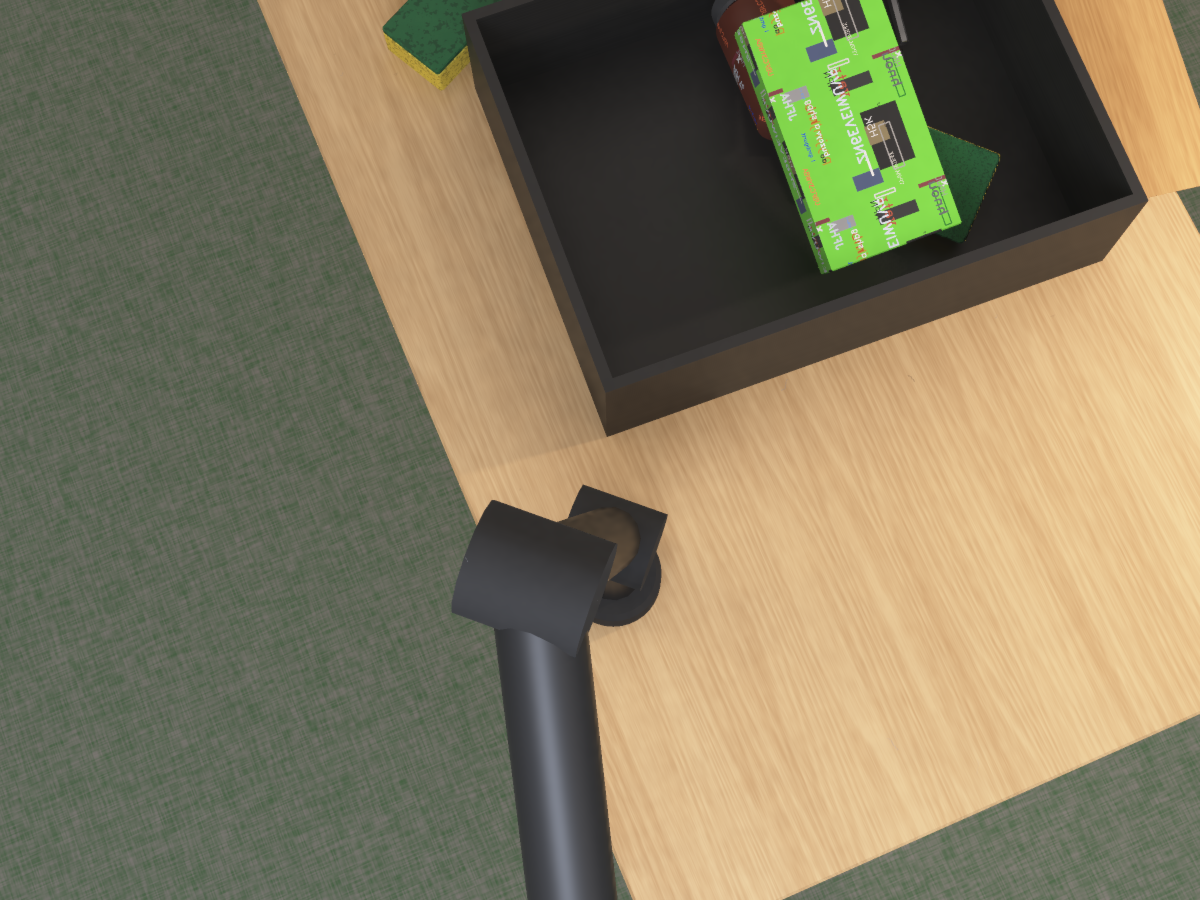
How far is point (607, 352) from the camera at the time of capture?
1.31 meters

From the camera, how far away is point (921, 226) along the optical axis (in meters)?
1.23

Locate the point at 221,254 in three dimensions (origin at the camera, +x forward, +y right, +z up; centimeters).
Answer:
(200.5, -43.4, 22.4)

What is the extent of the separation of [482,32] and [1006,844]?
104.7cm

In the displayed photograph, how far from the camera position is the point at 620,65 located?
136.7 cm

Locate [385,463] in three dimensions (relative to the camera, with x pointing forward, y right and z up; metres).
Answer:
(1.943, -0.238, -0.015)

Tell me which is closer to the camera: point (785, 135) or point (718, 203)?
point (785, 135)

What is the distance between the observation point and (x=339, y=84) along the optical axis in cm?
136.9

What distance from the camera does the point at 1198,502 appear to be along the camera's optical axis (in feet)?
4.20

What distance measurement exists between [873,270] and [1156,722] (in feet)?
1.27

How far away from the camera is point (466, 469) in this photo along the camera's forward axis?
129.3cm

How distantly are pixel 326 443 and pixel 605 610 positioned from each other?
79.1 centimetres

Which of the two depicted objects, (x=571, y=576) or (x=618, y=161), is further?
(x=618, y=161)

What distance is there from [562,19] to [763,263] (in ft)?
0.77

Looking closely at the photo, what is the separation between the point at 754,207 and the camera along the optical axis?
1.34 meters

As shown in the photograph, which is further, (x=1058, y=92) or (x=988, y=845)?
(x=988, y=845)

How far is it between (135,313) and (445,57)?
0.79m

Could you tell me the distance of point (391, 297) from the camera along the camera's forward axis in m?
1.33

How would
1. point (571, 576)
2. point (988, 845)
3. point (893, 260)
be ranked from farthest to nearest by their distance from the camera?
point (988, 845) > point (893, 260) > point (571, 576)

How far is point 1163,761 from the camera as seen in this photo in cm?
185.5

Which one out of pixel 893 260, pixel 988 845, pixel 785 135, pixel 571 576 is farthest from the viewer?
pixel 988 845

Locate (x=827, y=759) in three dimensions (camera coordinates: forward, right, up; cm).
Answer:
(123.9, 16.1, -21.9)

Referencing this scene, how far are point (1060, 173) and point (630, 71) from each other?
0.34 metres
